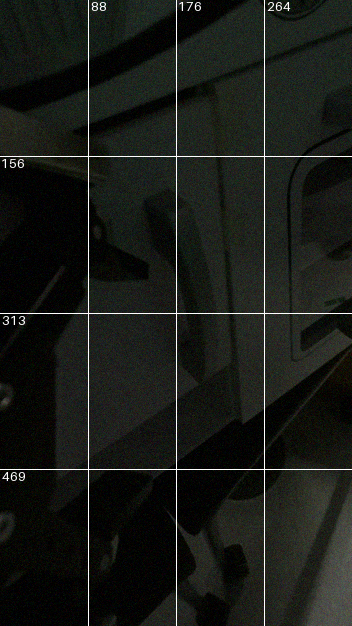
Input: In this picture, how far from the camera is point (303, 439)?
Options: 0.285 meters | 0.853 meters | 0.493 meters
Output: 0.853 meters
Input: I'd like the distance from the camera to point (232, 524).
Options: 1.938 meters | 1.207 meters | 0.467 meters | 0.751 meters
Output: 0.751 meters
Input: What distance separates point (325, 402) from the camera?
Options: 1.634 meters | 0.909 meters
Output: 0.909 meters
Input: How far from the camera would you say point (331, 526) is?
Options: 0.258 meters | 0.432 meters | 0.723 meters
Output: 0.723 meters
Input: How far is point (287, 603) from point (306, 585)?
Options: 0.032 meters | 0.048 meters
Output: 0.048 meters
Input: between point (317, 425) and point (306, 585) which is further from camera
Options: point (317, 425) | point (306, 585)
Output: point (317, 425)
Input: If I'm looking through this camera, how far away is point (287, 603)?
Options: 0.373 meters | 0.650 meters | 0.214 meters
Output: 0.650 meters
